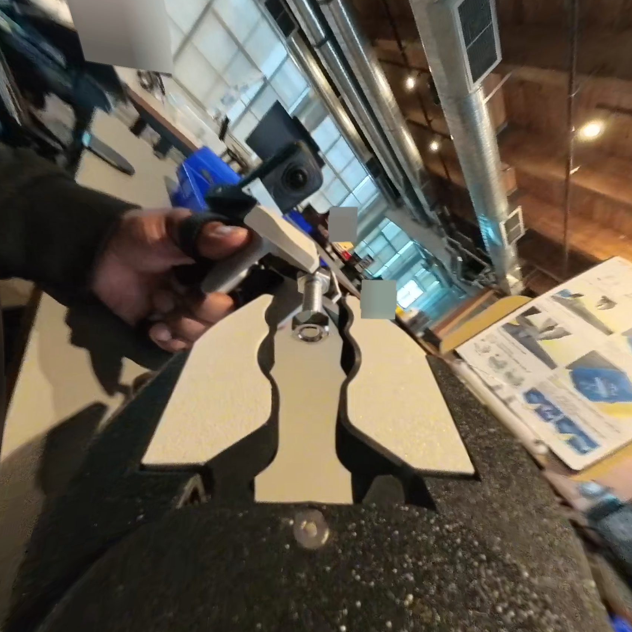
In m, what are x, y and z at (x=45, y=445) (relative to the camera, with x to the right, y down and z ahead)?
(-0.129, 0.062, 0.139)

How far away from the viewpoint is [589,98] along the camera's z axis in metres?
2.864

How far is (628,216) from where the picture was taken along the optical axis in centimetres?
351.9

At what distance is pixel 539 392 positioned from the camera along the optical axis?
0.593m

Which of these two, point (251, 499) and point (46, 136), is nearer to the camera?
point (251, 499)

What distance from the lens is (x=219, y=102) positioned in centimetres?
210.5

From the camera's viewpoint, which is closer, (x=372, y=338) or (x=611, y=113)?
(x=372, y=338)

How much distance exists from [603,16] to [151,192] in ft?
12.009

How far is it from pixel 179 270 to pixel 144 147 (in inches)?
24.27

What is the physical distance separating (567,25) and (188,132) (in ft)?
10.408

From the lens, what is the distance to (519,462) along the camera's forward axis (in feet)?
0.208

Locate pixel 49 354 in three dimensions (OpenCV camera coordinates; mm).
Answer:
(-155, 23, 170)

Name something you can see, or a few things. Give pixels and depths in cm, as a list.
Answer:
- hex nut [310,326]: 13.6 cm
- cardboard box [570,366]: 59.7 cm
- bolt [311,296]: 14.6 cm

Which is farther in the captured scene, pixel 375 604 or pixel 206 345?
pixel 206 345

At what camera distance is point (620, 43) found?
89.36 inches

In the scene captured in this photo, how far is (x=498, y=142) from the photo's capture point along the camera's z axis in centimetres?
398.0

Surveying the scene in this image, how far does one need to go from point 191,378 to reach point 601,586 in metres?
1.932

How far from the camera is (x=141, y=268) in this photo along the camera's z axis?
200mm
